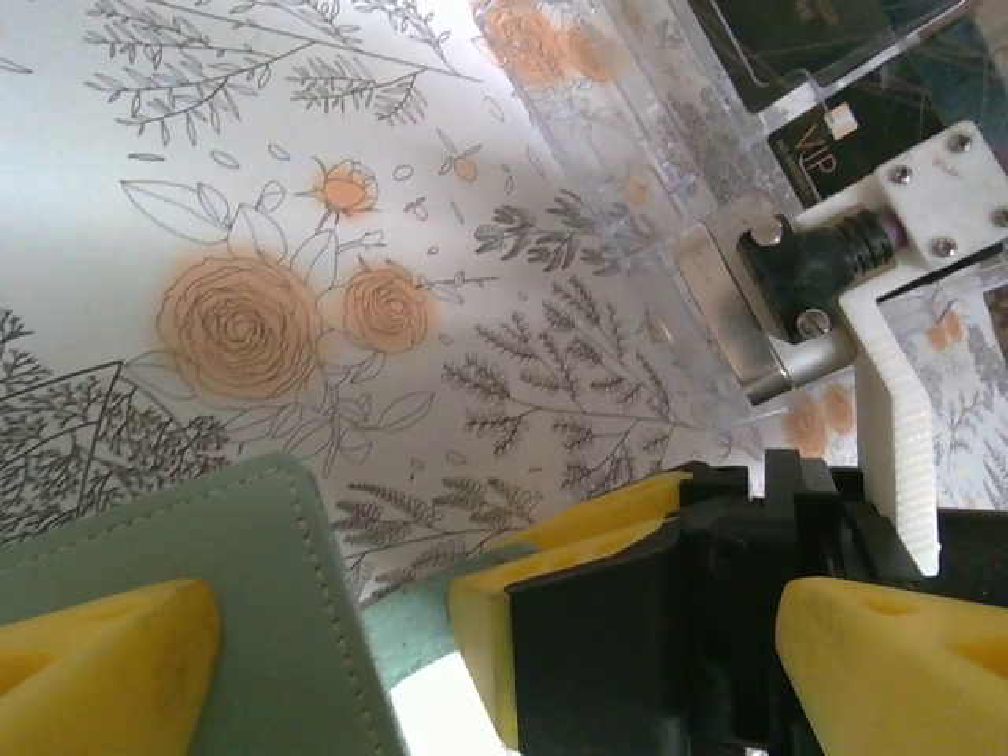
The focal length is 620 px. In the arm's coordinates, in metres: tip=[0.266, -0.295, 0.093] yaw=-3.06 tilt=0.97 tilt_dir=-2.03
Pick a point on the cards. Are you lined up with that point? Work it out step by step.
Cards: at (822, 145)
Where the gripper would land, going straight down: (333, 602)
Gap right in the picture: about 0.161 m
Gap up in the picture: about 0.169 m
Picture right, in the arm's axes = (cos(yaw), sin(yaw)) = (cos(-3.06), sin(-3.06)) = (-0.997, -0.082)
Picture up, in the arm's axes = (-sin(yaw), cos(yaw)) = (0.082, -0.997)
Move = gap right * picture right + gap up * picture up = 0.161 * (-0.997, -0.082) + 0.169 * (0.082, -0.997) = (-0.147, -0.182) m
New position = tip + move = (0.266, -0.295) + (-0.147, -0.182) = (0.119, -0.477) m
Length of the move = sqrt((-0.147)^2 + (-0.182)^2) = 0.234 m
Lined up (within 0.02 m)? 0.234 >= 0.02, so no
